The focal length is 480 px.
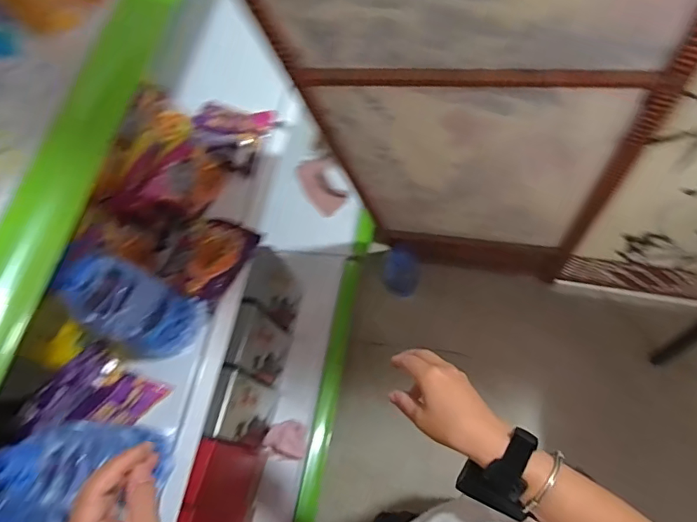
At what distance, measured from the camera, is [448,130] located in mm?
737

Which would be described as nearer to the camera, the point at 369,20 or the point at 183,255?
the point at 369,20

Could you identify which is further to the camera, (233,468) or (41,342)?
(233,468)

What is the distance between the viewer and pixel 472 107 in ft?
2.168

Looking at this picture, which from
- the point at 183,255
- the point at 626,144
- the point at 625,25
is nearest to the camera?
the point at 625,25

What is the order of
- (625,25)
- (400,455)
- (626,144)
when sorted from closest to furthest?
(625,25) < (626,144) < (400,455)

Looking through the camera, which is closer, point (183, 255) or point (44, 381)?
point (44, 381)

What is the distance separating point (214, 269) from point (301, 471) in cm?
67.9

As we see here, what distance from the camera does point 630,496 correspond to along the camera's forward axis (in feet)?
4.044

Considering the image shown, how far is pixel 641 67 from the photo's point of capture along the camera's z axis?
1.718 ft

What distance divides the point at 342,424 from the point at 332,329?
0.286m

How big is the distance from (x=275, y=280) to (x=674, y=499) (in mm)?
1170

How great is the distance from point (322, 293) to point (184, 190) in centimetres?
64.2

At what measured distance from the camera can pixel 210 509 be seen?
105.9cm

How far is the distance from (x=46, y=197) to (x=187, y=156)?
1.264 ft

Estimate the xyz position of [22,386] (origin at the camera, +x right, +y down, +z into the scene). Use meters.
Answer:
(-0.415, 0.162, 0.712)

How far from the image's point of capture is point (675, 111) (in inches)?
22.77

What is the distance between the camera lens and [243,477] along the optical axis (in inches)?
45.12

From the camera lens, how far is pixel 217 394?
1.081m

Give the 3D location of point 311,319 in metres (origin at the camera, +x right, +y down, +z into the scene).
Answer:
(-0.096, 0.168, 1.436)

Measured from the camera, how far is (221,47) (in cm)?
110.9

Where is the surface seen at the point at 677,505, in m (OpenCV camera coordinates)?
(0.843, 0.628, 1.142)

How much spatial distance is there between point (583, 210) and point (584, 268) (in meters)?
0.419
